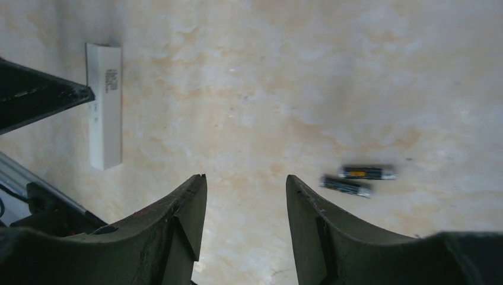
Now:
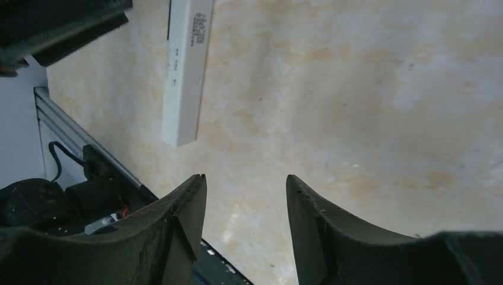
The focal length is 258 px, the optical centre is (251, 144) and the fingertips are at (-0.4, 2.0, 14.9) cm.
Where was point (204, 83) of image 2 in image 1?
[123, 119]
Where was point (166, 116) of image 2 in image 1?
[95, 147]
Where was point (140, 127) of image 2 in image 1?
[80, 160]
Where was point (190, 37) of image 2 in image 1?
[104, 87]
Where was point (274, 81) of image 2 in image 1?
[171, 113]
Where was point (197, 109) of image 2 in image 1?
[118, 139]
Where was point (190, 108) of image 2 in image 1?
[113, 139]
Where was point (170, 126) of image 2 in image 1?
[99, 155]
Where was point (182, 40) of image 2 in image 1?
[98, 89]
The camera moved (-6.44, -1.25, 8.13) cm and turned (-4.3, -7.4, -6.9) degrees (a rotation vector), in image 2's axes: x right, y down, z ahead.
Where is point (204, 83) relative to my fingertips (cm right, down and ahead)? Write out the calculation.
In image 1: (123, 119)
Lens distortion: small, but the parallax is too slight for a reliable depth
Depth ≈ 25.2 cm
Right of the camera = (x - centre x) × depth / focal length = (204 - 251) × 25.2 / 258 = -4.6 cm
Down from the camera = (y - centre y) × depth / focal length = (83 - 144) × 25.2 / 258 = -6.0 cm
Offset = (right, down, depth) - fingertips = (-4.6, -6.0, 25.2) - (-0.4, 2.0, 14.9) = (-4.2, -8.0, 10.3) cm
Between the fingers? no
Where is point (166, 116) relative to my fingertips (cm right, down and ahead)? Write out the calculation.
In image 1: (95, 147)
Lens distortion: small, but the parallax is too slight for a reliable depth
Depth ≈ 25.5 cm
Right of the camera = (x - centre x) × depth / focal length = (166 - 251) × 25.5 / 258 = -8.4 cm
Down from the camera = (y - centre y) × depth / focal length = (116 - 144) × 25.5 / 258 = -2.8 cm
Offset = (right, down, depth) - fingertips = (-8.4, -2.8, 25.5) - (-0.4, 2.0, 14.9) = (-8.0, -4.8, 10.6) cm
Between the fingers? no
